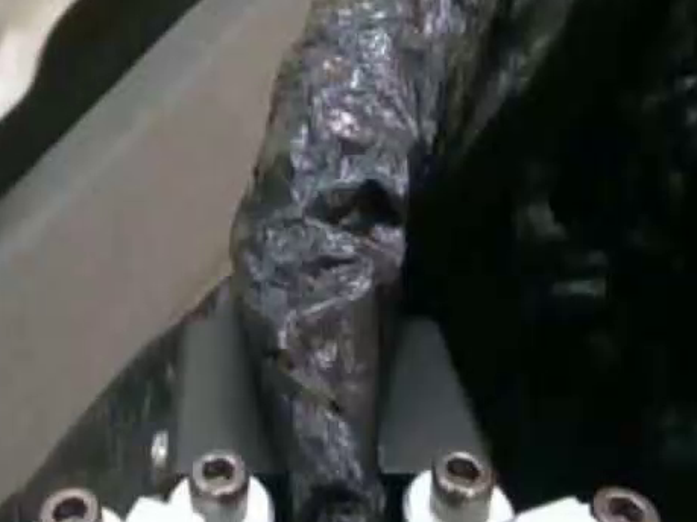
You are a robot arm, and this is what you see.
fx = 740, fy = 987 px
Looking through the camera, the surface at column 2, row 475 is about 48 centimeters away.
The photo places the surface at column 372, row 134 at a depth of 13 centimeters.
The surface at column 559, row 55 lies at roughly 17 centimeters from the camera.
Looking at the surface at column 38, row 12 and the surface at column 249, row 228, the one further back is the surface at column 38, row 12.
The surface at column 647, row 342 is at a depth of 21 centimeters.
